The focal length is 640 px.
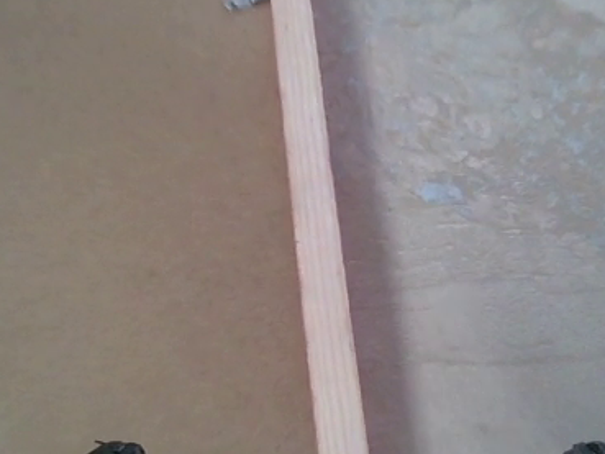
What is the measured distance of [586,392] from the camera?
194 mm

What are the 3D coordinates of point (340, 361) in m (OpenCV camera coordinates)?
(0.011, 0.040, 0.190)

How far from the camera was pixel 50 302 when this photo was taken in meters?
0.218

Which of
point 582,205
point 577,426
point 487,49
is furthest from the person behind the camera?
point 487,49

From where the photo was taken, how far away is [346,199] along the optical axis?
0.224 m

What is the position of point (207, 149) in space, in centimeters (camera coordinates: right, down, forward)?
(-3.4, -2.7, 23.5)

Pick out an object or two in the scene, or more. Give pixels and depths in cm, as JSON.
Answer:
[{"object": "board", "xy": [38, 195], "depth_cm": 23.3}]

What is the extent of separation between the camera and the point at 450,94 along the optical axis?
9.30 inches

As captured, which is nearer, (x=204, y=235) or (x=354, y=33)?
(x=204, y=235)

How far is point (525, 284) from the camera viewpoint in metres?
0.208

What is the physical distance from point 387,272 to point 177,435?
8.4cm

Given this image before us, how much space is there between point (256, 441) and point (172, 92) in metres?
0.130

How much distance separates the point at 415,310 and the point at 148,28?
0.493 feet

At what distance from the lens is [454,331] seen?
0.669ft

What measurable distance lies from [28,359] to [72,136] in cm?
8.2

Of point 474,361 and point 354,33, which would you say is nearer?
point 474,361

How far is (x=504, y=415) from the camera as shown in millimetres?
193

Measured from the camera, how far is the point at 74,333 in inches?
8.41
